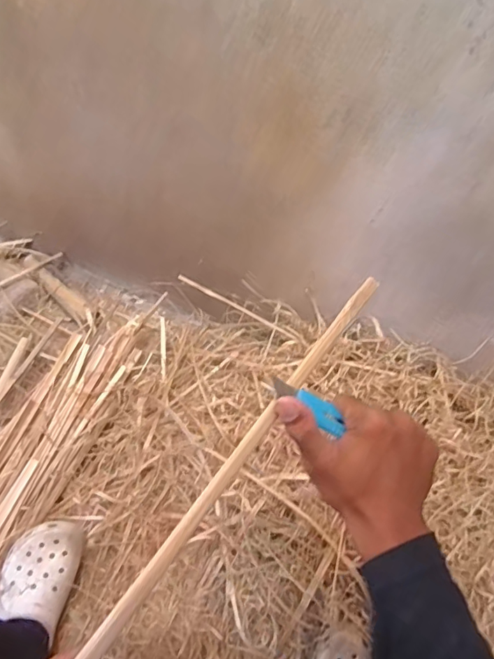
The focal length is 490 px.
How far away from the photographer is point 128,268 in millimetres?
1145

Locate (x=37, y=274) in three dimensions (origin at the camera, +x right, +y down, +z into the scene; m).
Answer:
(-0.490, -0.127, 1.142)

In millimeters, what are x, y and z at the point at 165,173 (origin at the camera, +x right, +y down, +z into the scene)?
(-150, -286, 903)

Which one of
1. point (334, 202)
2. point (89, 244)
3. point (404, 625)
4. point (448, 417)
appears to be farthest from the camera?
point (89, 244)

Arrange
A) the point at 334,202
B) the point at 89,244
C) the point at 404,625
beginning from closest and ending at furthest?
the point at 404,625 → the point at 334,202 → the point at 89,244

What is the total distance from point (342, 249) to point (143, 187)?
0.411 m

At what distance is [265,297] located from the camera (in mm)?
961

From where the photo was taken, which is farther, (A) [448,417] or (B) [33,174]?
(B) [33,174]

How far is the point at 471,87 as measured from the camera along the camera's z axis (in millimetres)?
579

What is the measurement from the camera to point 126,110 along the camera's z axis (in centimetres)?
82.8

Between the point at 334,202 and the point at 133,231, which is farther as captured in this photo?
the point at 133,231

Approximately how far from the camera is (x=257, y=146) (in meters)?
0.761

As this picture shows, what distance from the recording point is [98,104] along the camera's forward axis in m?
0.836

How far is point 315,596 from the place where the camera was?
0.693 meters

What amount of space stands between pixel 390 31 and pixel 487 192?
0.796ft

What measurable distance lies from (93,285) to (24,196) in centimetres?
25.1

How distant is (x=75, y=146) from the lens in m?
0.937

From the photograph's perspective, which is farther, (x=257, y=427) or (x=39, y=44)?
(x=39, y=44)

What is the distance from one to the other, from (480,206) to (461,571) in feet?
1.796

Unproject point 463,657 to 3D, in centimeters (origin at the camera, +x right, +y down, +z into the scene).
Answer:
(13.3, 20.2, 29.2)

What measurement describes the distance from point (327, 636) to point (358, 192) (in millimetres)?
643

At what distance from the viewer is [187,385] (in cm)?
94.6

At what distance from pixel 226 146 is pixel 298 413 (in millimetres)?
590
